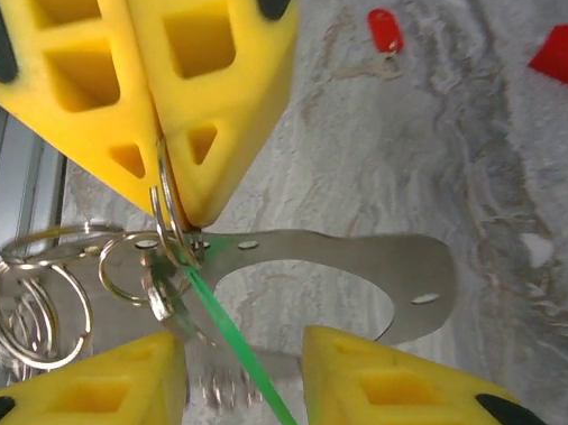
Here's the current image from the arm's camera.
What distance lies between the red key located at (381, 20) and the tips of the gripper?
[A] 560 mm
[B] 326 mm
[B] 326 mm

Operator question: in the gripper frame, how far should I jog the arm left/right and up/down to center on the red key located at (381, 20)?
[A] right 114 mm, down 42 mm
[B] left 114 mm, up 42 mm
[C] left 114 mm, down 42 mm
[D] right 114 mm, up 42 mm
[D] right 114 mm, up 42 mm

